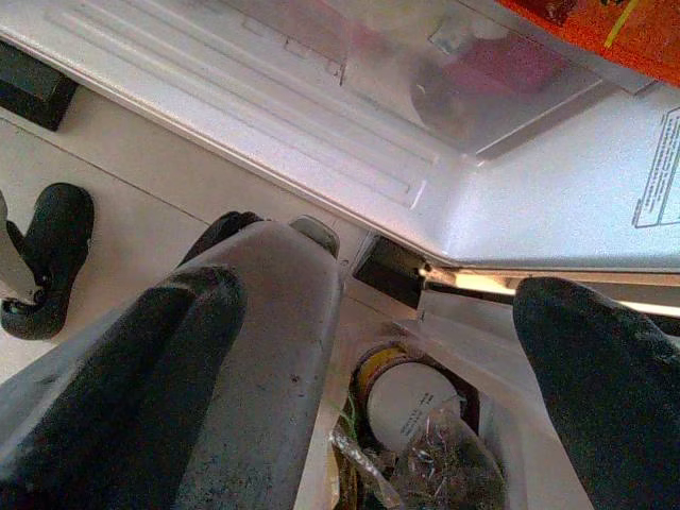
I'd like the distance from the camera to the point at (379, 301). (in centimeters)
I'd estimate 61.1 cm.
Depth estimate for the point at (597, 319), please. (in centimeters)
7.6 cm, roughly.
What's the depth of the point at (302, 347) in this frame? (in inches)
The camera is 5.2 in from the point at (302, 347).
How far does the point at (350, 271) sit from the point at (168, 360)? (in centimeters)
54.2 cm or so.
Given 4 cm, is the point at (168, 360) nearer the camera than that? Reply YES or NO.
NO.
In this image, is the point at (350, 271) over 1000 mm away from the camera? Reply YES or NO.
NO.
